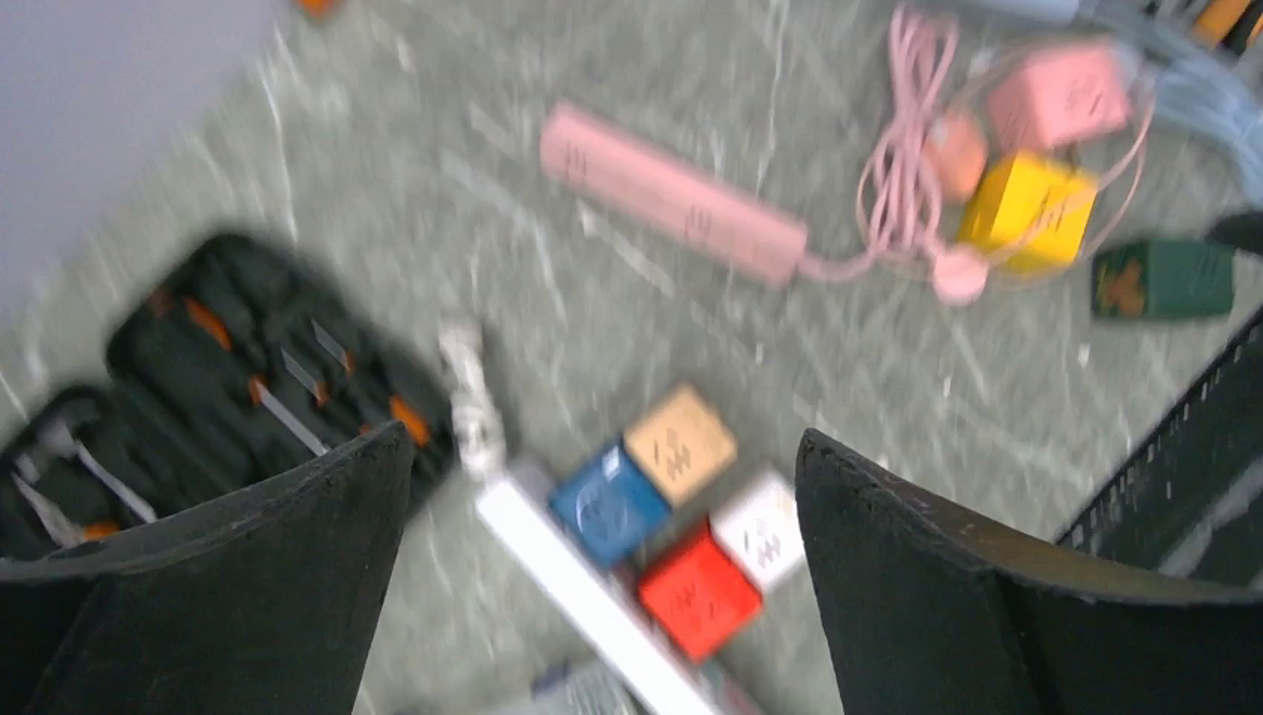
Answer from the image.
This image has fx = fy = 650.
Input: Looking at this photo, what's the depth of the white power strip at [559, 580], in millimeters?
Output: 397 mm
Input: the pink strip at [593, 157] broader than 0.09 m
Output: no
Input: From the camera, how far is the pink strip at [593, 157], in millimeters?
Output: 446 mm
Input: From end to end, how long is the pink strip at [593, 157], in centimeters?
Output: 20.0 cm
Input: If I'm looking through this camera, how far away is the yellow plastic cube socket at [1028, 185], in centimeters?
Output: 42.6 cm
